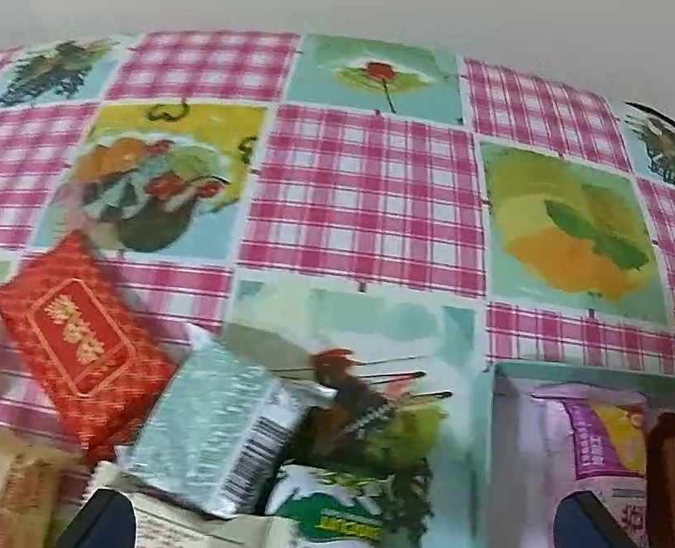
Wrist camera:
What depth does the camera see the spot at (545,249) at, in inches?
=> The spot at (545,249) sits about 10.3 in away.
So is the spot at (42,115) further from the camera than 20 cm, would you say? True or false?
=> true
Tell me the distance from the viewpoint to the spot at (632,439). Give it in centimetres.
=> Roughly 16.9 cm from the viewpoint.
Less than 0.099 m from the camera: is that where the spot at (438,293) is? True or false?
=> false
